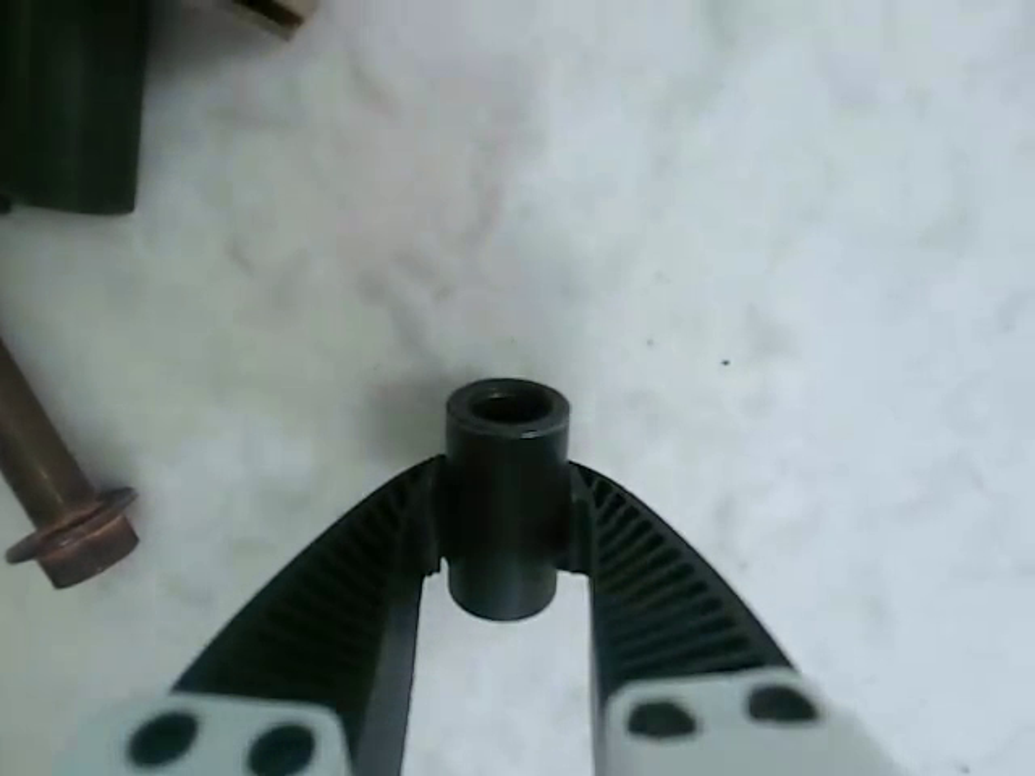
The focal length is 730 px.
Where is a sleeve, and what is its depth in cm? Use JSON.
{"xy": [510, 535], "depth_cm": 11.3}
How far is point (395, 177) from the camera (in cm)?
11.4
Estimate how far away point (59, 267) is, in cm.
11.7
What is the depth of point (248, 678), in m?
0.081
